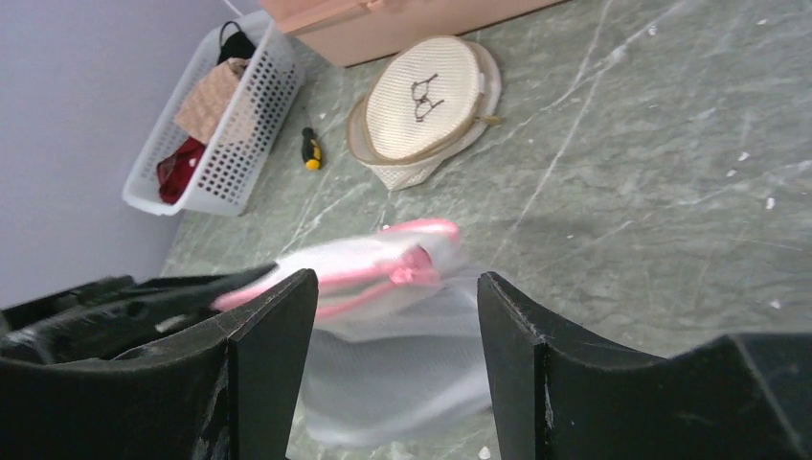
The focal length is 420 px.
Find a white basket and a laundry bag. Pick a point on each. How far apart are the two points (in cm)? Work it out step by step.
White basket: at (227, 172), depth ~ 60.5 cm
Laundry bag: at (421, 117), depth ~ 46.5 cm
Difference in the image plane ~ 28.4 cm
Depth difference = 60.5 - 46.5 = 14.0 cm
Distance = sqrt(difference in the image plane**2 + depth difference**2) = sqrt(28.4**2 + 14.0**2) = 31.7 cm
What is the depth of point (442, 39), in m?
0.471
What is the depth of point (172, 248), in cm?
75.5
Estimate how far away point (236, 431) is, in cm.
8.2
